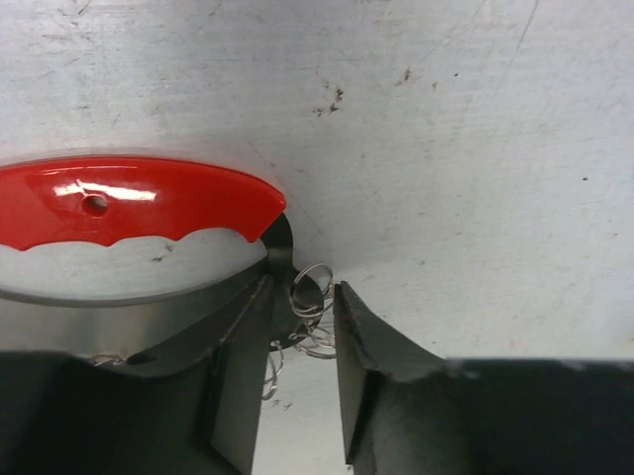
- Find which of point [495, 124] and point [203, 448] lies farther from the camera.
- point [495, 124]
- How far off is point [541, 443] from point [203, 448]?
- approximately 5.6 cm
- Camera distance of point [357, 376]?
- approximately 6.1 cm
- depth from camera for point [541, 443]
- approximately 2.9 cm
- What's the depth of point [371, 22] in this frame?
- approximately 11.8 cm
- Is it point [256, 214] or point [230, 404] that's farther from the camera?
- point [256, 214]
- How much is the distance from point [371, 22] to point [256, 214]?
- approximately 7.1 cm
